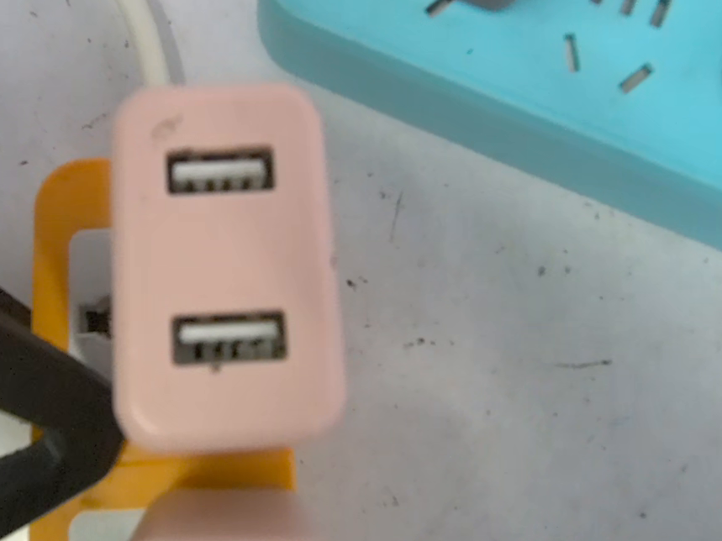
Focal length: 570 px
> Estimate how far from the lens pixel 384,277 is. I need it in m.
0.147 m
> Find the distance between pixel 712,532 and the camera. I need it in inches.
6.0 in
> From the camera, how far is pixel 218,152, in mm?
64 mm
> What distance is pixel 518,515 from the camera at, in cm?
14.3 cm
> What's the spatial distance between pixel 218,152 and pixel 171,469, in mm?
60 mm
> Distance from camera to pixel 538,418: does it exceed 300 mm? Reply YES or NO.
NO
